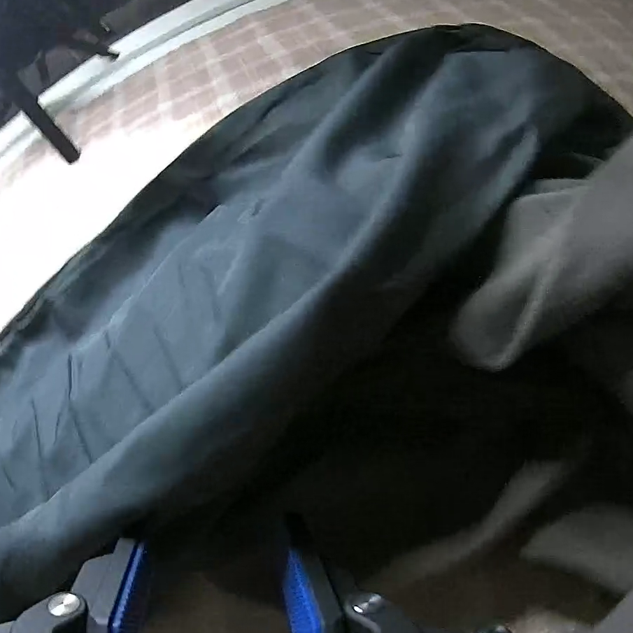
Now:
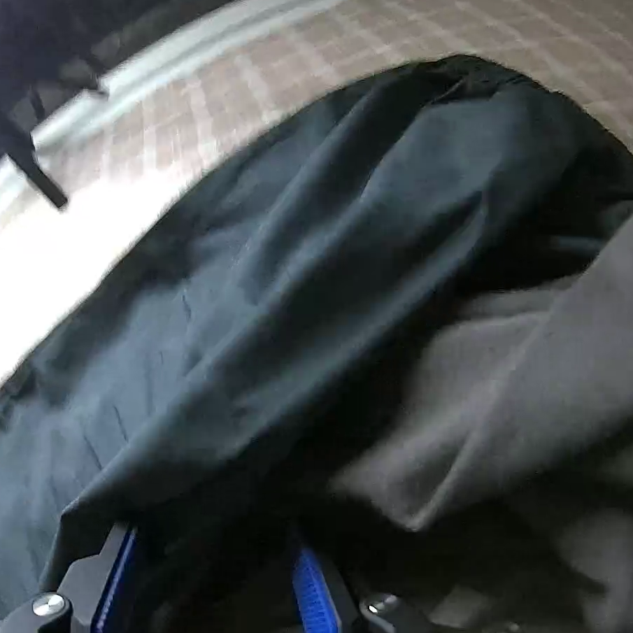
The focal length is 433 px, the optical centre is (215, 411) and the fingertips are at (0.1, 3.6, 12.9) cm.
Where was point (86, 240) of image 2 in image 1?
[98, 188]
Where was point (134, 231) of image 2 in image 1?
[150, 176]
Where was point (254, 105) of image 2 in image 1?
[271, 62]
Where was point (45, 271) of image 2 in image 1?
[53, 221]
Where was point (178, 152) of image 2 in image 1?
[195, 104]
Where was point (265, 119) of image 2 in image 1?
[284, 73]
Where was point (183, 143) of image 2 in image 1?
[200, 96]
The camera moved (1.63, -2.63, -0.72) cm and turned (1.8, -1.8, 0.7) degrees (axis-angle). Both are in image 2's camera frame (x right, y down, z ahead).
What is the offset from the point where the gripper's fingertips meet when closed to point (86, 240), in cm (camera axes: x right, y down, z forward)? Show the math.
Match in image 1: (98, 188)
Lens distortion: too large to triangulate
Estimated depth ≈ 28.1 cm
Right of the camera ≈ -9.2 cm
Down from the camera ≈ -12.1 cm
Offset = (right, down, depth) - fingertips = (-9.2, -12.1, 28.1) - (0.1, 3.6, 12.9) = (-9.3, -15.7, 15.2) cm
Between the fingers? no
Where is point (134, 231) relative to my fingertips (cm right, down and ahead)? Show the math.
Match in image 1: (150, 176)
Lens distortion: too large to triangulate
Estimated depth ≈ 25.2 cm
Right of the camera ≈ -5.1 cm
Down from the camera ≈ -11.3 cm
Offset = (right, down, depth) - fingertips = (-5.1, -11.3, 25.2) - (0.1, 3.6, 12.9) = (-5.2, -14.9, 12.3) cm
Between the fingers? no
